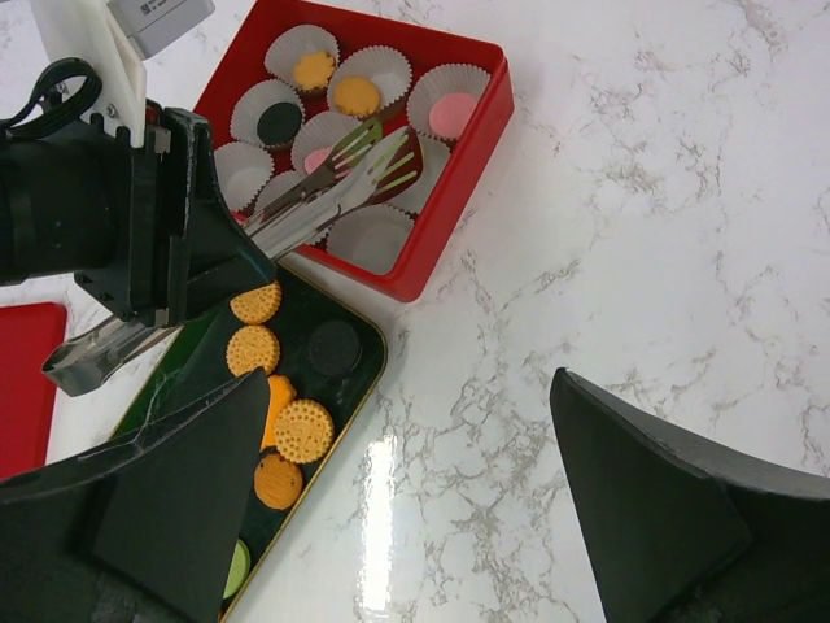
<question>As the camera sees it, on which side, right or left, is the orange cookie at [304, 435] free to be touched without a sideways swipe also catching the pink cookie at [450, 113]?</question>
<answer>left</answer>
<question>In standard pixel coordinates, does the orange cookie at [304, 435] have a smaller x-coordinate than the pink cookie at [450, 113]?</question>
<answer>yes</answer>
